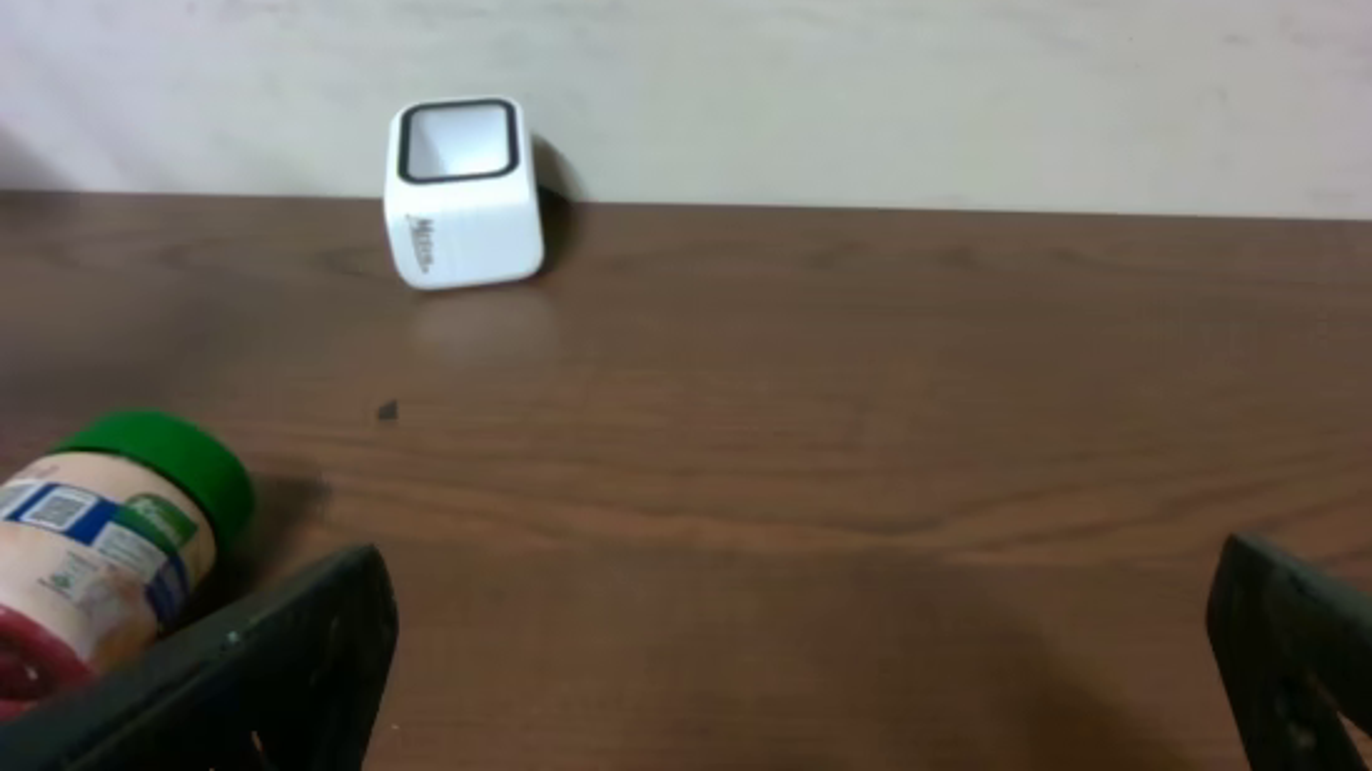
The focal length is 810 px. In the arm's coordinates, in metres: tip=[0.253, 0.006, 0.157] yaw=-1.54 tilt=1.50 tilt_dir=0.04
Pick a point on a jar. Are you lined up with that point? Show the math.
Jar: pixel (125, 512)
Going straight down, the gripper lands: below the picture
Gap right in the picture: about -0.208 m
Gap up in the picture: about 0.119 m
Picture right, in the arm's axes = (cos(yaw), sin(yaw)) = (cos(-1.54), sin(-1.54)) = (0.031, -1.000)
Picture up, in the arm's axes = (-sin(yaw), cos(yaw)) = (1.000, 0.031)
Move = gap right * picture right + gap up * picture up = -0.208 * (0.031, -1.000) + 0.119 * (1.000, 0.031) = (0.113, 0.212) m
New position = tip + move = (0.253, 0.006) + (0.113, 0.212) = (0.366, 0.218) m
Distance to move = sqrt(0.113^2 + 0.212^2) = 0.240 m
Lined up (within 0.02 m)? 0.240 >= 0.02, so no
